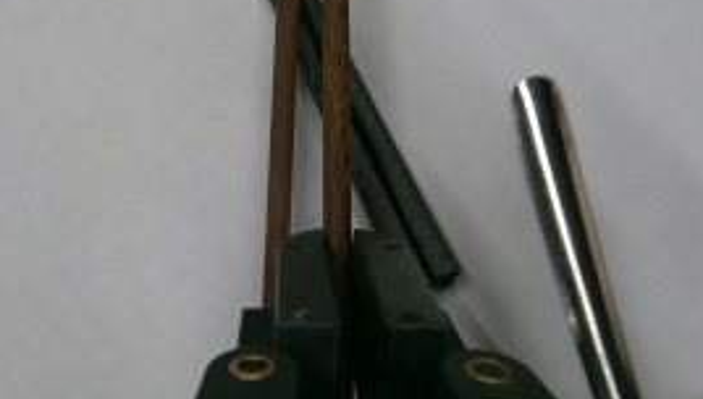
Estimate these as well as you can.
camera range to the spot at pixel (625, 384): 11.4 centimeters.
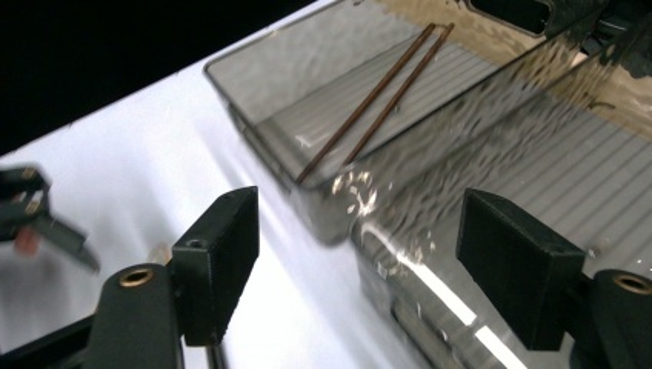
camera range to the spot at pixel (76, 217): 28.8 centimeters.
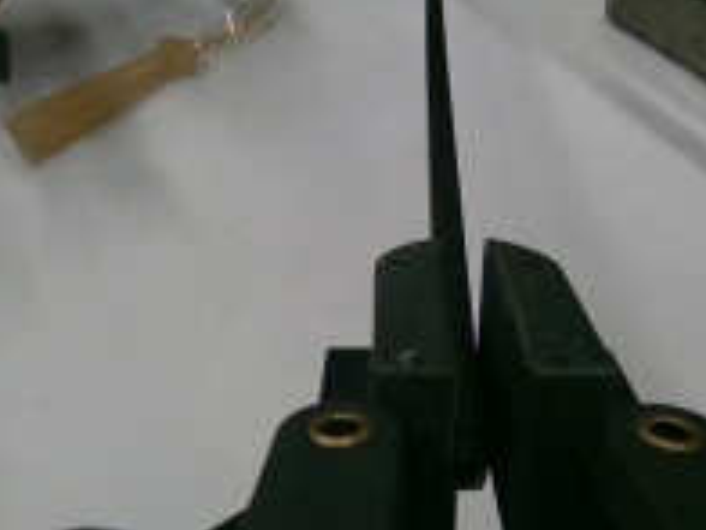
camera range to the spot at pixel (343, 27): 32.7 centimeters.
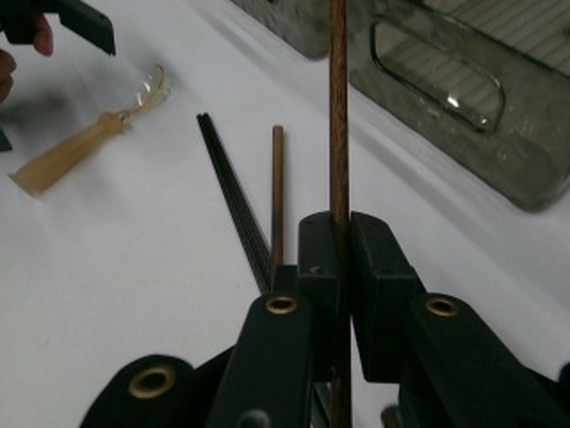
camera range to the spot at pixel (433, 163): 21.2 centimeters.
